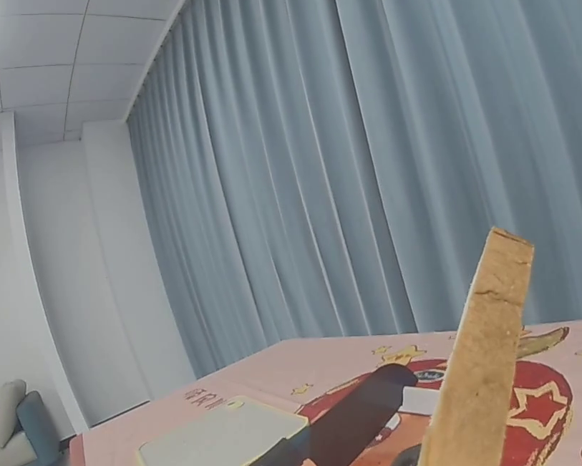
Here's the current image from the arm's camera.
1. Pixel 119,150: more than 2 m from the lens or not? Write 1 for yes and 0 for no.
1
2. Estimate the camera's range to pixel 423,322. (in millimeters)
1155 mm
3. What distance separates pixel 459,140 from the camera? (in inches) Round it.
40 in
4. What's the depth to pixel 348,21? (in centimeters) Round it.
125 cm
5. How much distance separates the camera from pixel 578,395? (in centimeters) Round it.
24 cm
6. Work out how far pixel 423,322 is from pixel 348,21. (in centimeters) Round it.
110 cm
